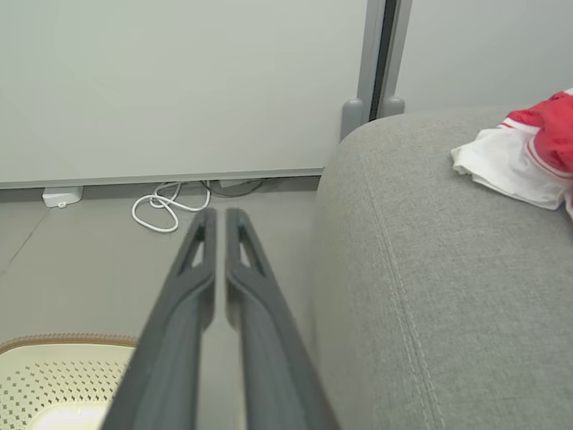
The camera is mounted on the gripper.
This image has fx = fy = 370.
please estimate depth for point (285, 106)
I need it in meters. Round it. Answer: 0.74 m
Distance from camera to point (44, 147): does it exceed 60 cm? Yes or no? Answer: Yes
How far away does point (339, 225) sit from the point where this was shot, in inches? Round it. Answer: 15 in
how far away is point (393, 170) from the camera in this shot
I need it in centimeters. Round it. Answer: 38 cm
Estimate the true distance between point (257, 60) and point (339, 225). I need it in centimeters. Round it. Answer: 43 cm
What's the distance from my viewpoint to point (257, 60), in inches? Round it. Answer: 27 in
